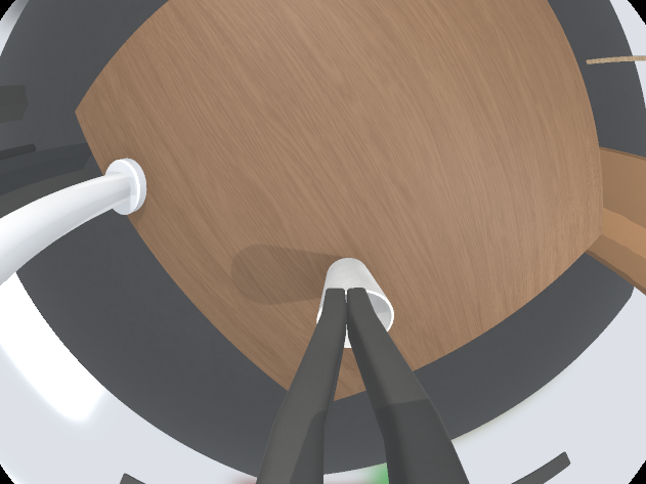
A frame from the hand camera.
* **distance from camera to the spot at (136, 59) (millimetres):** 220
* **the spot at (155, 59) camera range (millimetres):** 225
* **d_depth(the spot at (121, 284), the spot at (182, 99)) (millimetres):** 1200
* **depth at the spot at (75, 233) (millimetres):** 1280
